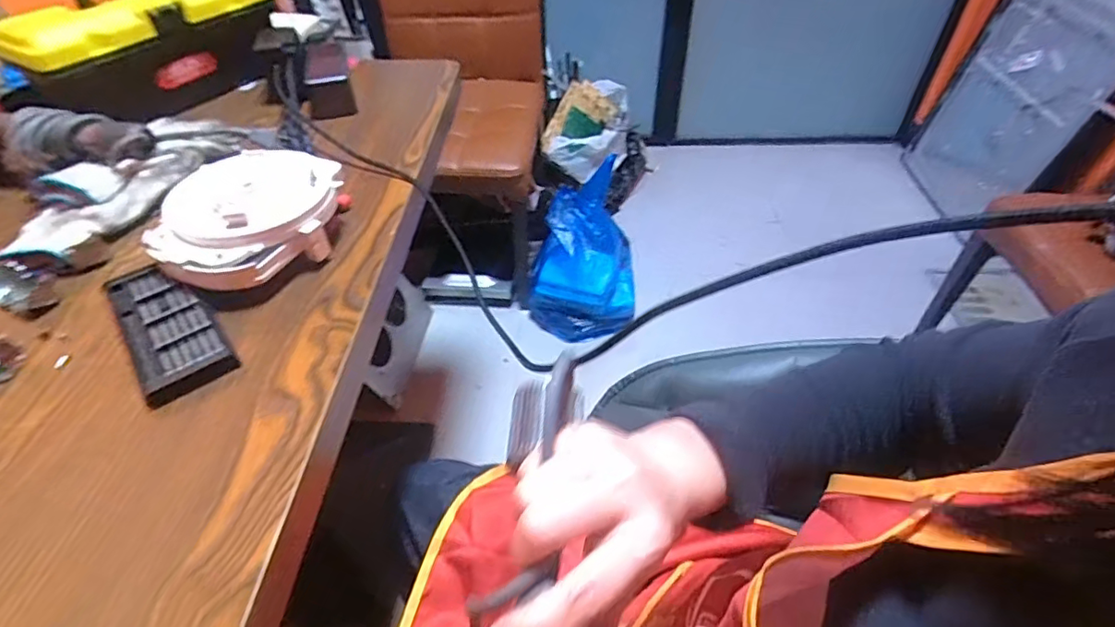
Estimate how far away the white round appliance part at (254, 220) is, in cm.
51.3
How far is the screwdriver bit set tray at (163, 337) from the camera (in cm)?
45.4
